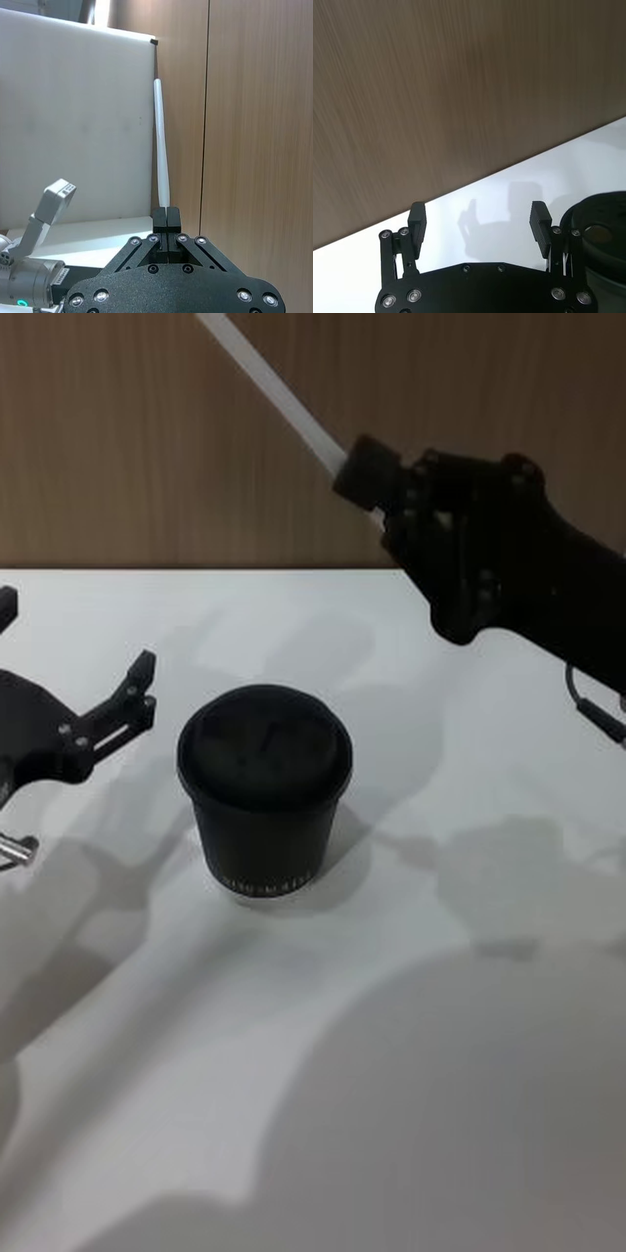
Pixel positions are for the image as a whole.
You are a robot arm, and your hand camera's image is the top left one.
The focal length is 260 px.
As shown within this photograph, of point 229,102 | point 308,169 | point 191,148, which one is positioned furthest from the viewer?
point 191,148

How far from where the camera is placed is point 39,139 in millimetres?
825

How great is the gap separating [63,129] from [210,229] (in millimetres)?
563

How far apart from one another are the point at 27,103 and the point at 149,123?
0.42 meters

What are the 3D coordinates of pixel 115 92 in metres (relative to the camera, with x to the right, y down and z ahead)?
(-0.143, -0.225, 0.894)

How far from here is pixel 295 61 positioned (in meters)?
0.40

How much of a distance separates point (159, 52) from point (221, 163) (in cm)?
50.8

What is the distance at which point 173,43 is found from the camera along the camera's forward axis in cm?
79.4

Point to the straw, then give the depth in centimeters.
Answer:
(161, 143), 19.0 centimeters

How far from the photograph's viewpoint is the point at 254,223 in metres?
0.50

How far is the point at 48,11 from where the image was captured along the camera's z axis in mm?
2745

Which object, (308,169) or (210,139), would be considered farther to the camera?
(210,139)

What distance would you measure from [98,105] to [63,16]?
2508mm

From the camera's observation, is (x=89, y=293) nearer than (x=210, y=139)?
Yes

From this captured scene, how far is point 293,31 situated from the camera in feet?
1.33

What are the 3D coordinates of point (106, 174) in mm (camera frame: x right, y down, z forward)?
(-181, 65, 927)

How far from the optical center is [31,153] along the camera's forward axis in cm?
82.2

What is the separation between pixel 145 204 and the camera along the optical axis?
1.00 meters
